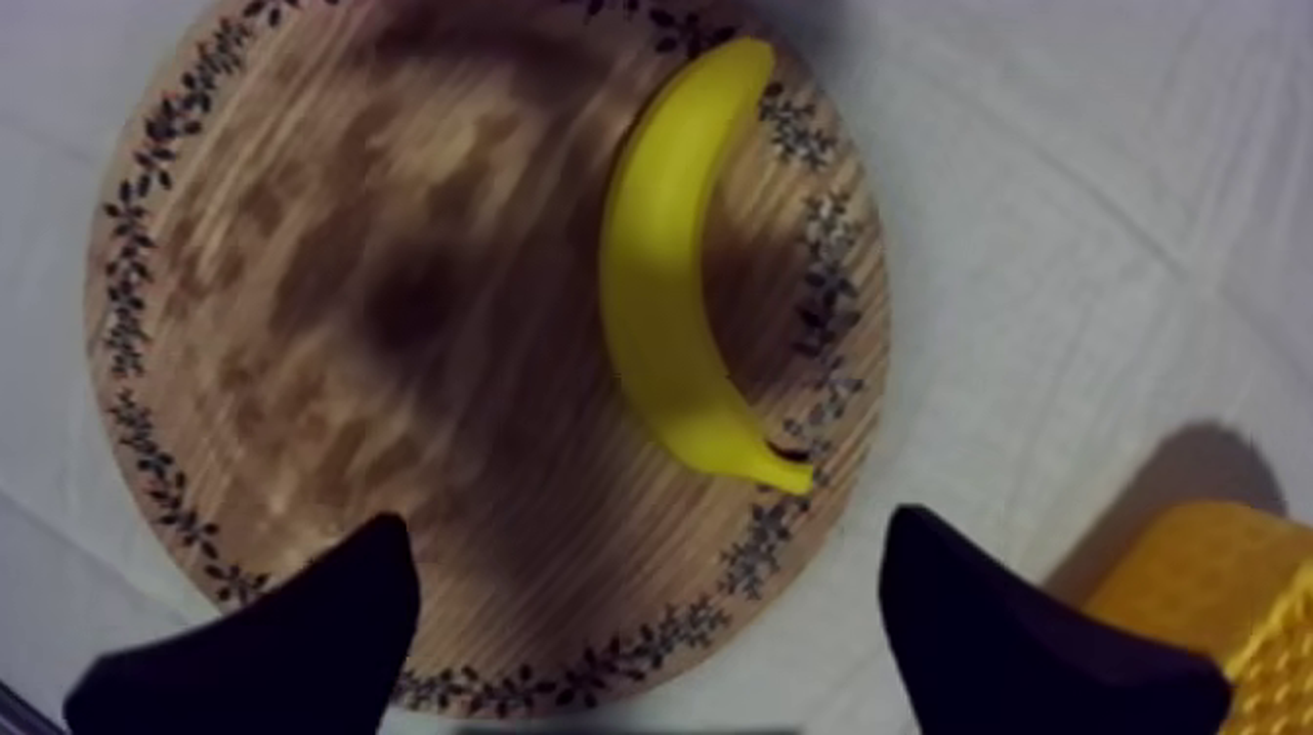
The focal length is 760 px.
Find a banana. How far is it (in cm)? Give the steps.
Position in the image: (690, 407)
Edge pixels: (677, 75), (714, 474)
Size in the image = sqrt((714 - 677)^2 + (474 - 75)^2) = 401 px
Physical size: about 12.4 cm
Depth = focal length * physical size / size in the image = 760 * 12.4 / 401 = 23.5 cm
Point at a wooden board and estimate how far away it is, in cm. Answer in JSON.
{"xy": [352, 370], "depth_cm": 25.3}
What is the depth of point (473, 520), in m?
0.27
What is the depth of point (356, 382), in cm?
25.3
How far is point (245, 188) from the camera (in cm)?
23.5
